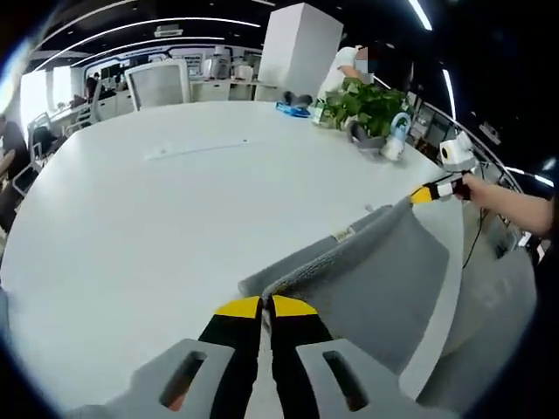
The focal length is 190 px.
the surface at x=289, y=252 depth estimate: 21.4 centimeters.
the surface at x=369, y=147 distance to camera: 54.6 centimeters.
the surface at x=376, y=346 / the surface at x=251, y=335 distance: 14.7 centimeters.
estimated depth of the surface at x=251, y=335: 6.6 centimeters.
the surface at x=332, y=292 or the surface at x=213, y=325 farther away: The surface at x=332, y=292.
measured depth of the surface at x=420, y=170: 68.2 centimeters.
